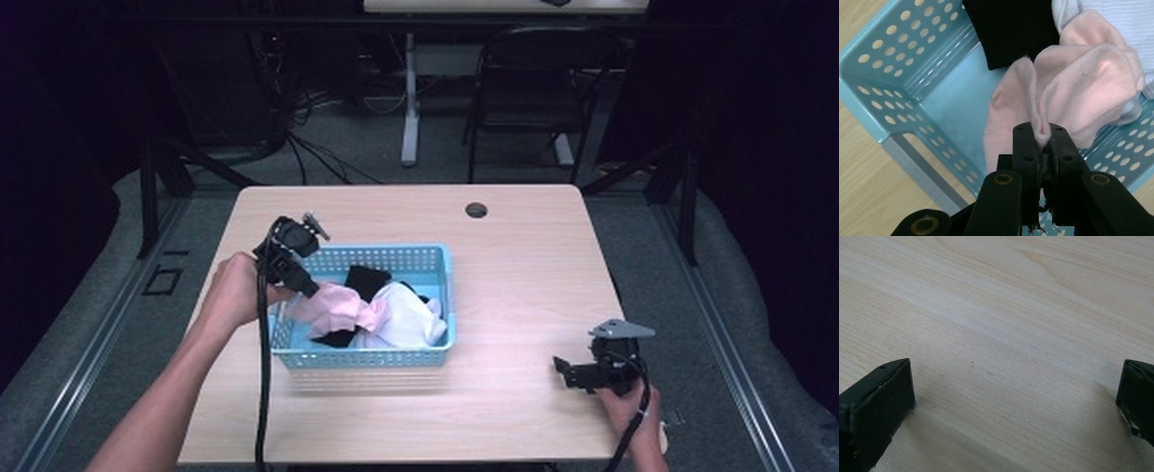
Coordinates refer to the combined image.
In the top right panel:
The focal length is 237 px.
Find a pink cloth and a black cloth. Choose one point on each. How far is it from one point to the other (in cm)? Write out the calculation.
Pink cloth: at (1079, 93), depth ≈ 14.3 cm
Black cloth: at (1014, 29), depth ≈ 21.1 cm
Offset in the image plane ≈ 7.9 cm
Depth offset = 21.1 - 14.3 = 6.8 cm
Distance = sqrt(offset in the image plane^2 + depth offset^2) = sqrt(7.9^2 + 6.8^2) = 10.4 cm
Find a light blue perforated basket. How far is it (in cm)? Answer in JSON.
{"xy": [923, 98], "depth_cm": 24.4}
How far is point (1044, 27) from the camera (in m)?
0.211
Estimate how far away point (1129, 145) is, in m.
0.206
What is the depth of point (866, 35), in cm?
16.3
